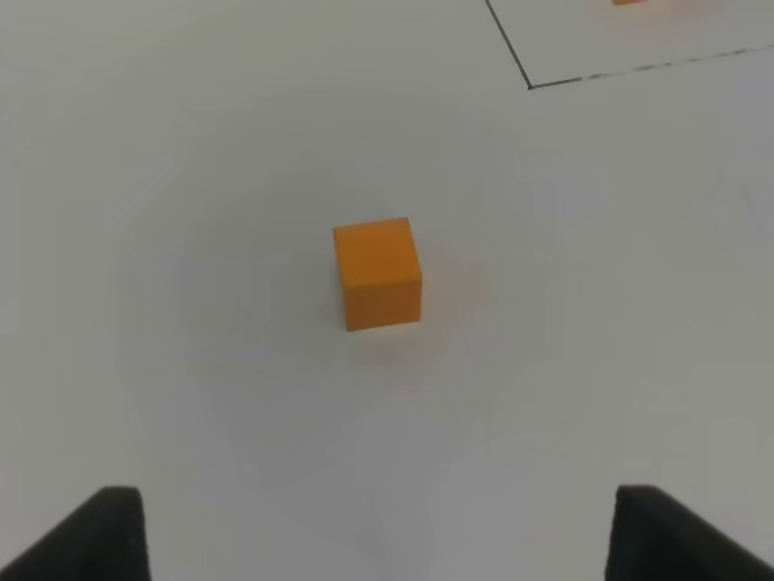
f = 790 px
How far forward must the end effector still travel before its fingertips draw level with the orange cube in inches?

9.8 inches

